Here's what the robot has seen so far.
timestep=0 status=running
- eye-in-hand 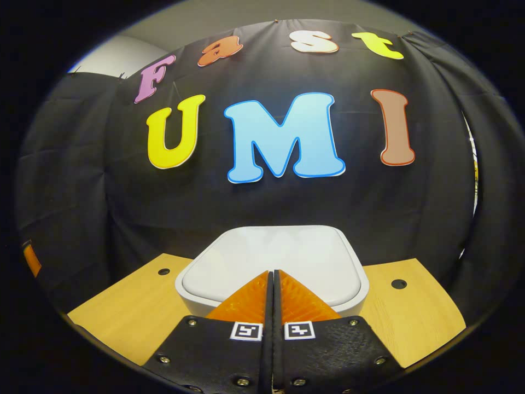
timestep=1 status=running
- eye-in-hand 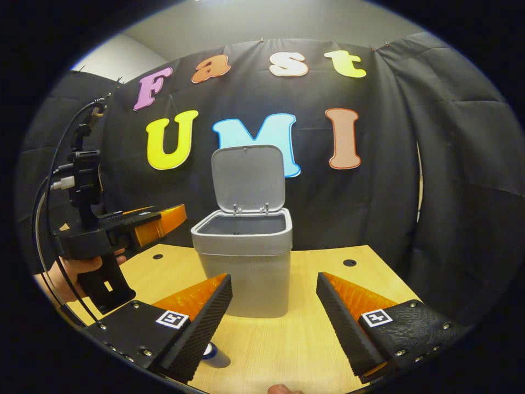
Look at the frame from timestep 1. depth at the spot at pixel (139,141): 72 centimeters
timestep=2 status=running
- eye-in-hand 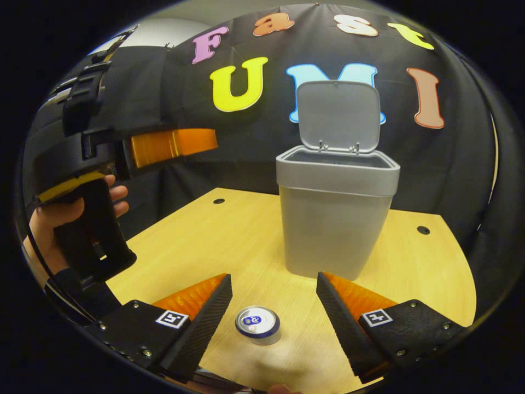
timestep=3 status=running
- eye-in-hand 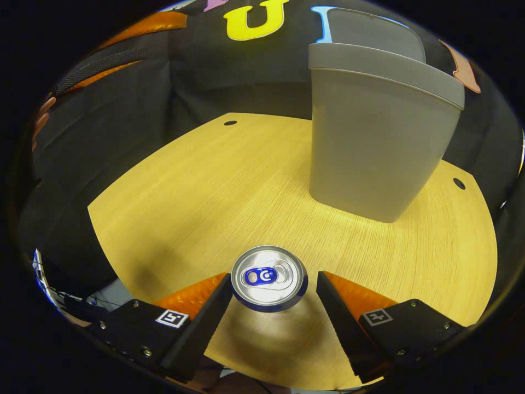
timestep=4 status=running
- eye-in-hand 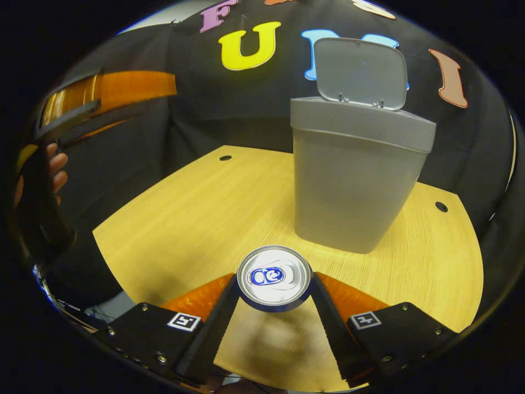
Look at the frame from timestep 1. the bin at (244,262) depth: 30 centimeters
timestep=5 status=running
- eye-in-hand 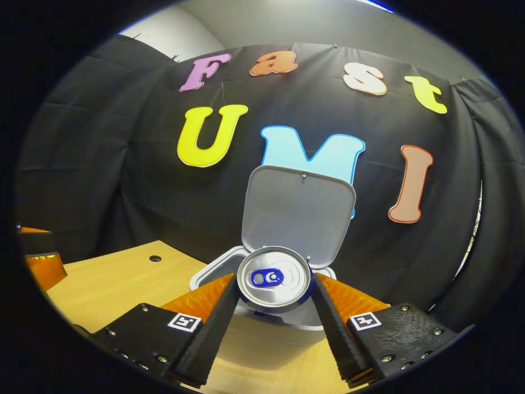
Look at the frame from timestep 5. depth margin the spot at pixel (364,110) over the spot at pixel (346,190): 21 centimeters
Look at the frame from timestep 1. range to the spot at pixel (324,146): 65 centimeters
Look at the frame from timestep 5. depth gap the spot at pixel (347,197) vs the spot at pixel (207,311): 17 centimeters
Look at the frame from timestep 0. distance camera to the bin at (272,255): 21 centimeters
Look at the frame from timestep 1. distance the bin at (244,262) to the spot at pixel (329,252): 53 centimeters
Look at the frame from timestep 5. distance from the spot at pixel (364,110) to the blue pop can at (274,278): 63 centimeters
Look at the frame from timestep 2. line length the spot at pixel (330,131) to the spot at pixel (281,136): 34 centimeters
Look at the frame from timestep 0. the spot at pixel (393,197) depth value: 46 centimeters
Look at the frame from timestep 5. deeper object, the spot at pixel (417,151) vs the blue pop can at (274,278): the spot at pixel (417,151)
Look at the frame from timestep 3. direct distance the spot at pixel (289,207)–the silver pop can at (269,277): 18 centimeters
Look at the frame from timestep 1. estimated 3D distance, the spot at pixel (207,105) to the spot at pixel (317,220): 77 centimeters
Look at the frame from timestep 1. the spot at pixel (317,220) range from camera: 72 centimeters
